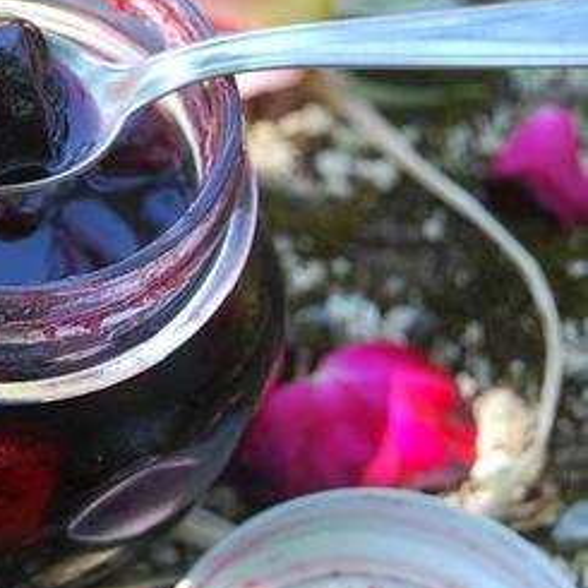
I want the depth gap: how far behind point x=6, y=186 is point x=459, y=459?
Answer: 7.6 centimeters
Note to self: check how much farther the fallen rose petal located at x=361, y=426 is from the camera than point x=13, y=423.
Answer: 7.1 centimeters
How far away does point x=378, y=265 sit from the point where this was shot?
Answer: 44.5 centimeters
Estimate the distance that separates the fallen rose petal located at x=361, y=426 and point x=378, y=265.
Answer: 4.7 centimeters
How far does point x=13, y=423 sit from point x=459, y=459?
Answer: 10.4 centimeters
